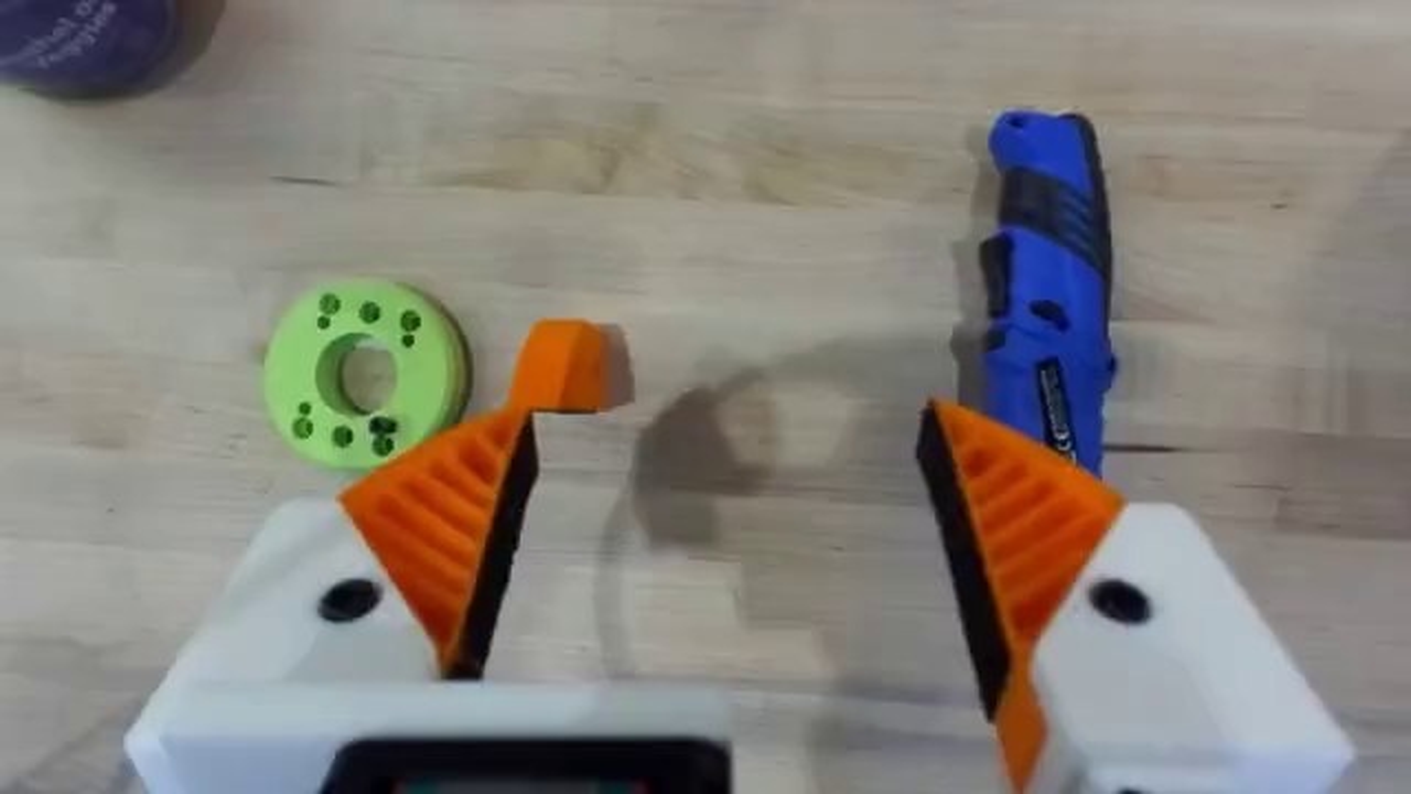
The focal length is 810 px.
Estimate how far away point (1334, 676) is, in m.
0.360
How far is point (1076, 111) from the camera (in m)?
0.376
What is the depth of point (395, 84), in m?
0.392
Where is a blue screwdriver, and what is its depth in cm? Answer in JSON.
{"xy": [1048, 252], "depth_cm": 33.7}
